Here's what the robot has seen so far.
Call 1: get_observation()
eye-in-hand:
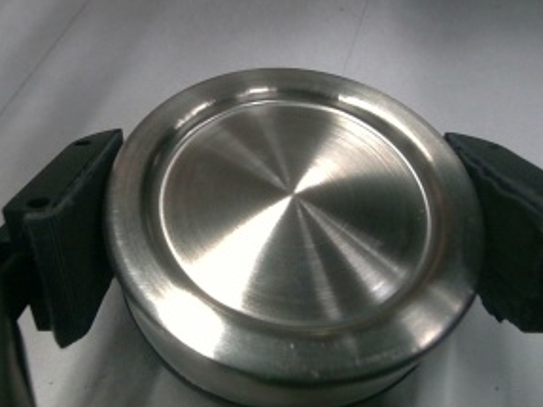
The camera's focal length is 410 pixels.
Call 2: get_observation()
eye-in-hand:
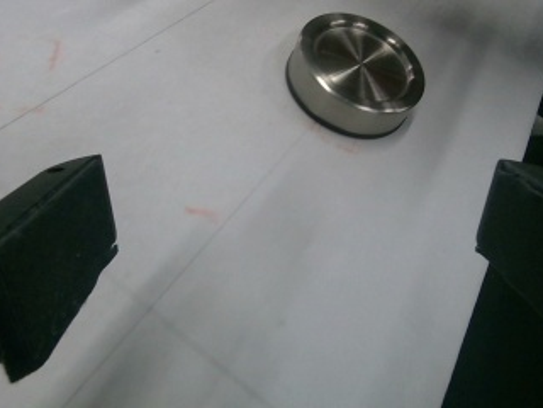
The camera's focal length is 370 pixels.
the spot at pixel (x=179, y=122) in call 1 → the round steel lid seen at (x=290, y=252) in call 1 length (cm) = 4
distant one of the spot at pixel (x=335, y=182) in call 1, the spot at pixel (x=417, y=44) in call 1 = spot at pixel (x=417, y=44) in call 1
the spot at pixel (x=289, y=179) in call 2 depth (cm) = 17
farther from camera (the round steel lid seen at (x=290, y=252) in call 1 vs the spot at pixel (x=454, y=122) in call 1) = spot at pixel (x=454, y=122) in call 1
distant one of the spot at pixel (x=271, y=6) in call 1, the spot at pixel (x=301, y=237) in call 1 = spot at pixel (x=271, y=6) in call 1
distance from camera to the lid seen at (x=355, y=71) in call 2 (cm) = 19
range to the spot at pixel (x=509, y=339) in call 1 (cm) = 10
